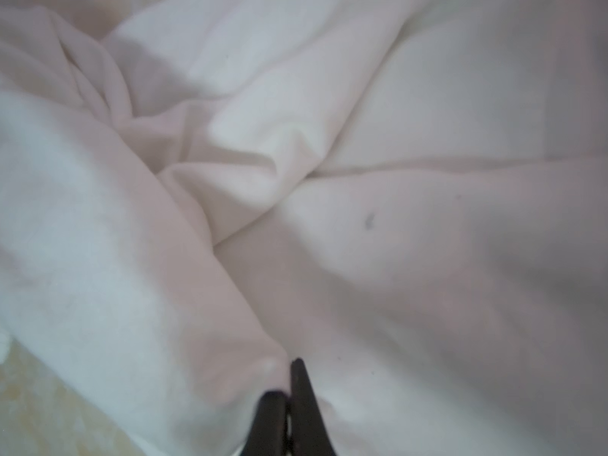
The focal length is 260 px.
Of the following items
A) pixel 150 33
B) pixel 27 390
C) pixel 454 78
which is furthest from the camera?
pixel 27 390

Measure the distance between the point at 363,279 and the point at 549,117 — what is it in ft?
0.312

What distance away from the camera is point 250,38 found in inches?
4.90

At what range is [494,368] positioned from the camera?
0.391ft

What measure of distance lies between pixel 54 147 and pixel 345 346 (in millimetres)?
144

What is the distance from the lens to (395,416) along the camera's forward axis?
0.129 metres

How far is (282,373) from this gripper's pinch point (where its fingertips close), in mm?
12

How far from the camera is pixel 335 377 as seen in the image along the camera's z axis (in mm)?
132

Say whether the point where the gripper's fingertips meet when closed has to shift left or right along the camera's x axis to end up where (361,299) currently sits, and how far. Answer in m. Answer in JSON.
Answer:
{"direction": "right", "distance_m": 0.035}

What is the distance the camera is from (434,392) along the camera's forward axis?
12.5 cm

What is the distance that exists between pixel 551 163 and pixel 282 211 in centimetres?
11.2

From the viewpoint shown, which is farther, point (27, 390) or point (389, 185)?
point (27, 390)

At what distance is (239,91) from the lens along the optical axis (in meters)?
0.114

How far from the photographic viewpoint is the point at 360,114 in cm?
11.8

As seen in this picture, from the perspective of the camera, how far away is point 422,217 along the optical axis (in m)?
0.118

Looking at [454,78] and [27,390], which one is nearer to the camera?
[454,78]

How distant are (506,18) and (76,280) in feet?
0.612

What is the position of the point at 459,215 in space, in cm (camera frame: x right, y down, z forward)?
(6.7, -0.5, 11.6)

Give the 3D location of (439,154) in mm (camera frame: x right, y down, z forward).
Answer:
(58, -30, 115)

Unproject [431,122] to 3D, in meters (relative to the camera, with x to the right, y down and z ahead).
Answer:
(0.054, -0.043, 0.114)

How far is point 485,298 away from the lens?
4.62 inches

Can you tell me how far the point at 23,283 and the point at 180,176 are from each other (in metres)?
0.065

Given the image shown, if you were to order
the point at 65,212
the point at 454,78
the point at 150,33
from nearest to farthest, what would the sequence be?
the point at 65,212 < the point at 454,78 < the point at 150,33

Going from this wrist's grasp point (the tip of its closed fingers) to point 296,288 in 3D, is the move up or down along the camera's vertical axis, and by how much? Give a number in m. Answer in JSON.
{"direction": "up", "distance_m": 0.021}

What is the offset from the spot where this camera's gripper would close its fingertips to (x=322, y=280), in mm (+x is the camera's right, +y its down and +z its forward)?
(17, -26, 34)

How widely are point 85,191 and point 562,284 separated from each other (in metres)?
0.186
